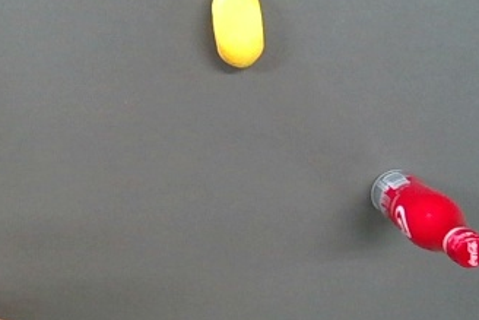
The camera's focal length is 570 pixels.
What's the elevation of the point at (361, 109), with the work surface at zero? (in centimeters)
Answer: 0.0
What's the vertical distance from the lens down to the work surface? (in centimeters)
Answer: 58.3
